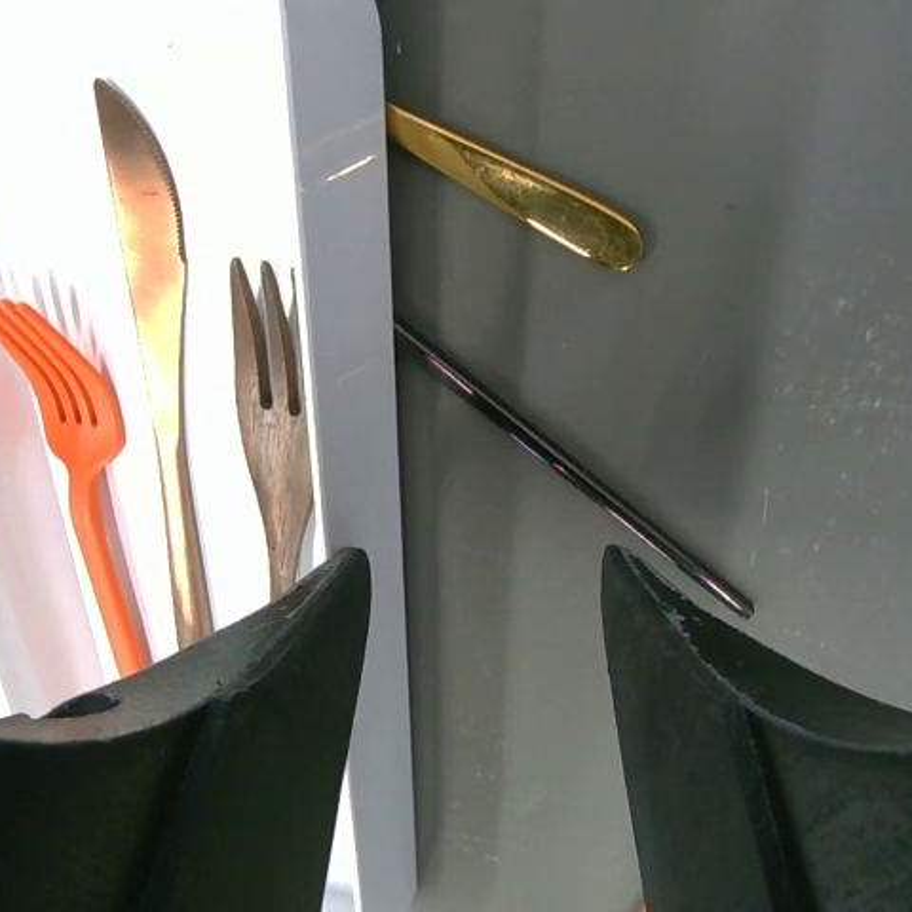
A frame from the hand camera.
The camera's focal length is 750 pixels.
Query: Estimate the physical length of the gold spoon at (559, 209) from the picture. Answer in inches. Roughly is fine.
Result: 2 in end to end.
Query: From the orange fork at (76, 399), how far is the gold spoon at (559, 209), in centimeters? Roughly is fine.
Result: It comes to 13 cm.
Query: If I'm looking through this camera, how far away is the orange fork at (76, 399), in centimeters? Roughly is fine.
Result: Looks like 18 cm.
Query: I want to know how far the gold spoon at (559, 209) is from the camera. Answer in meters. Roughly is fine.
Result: It's 0.14 m away.
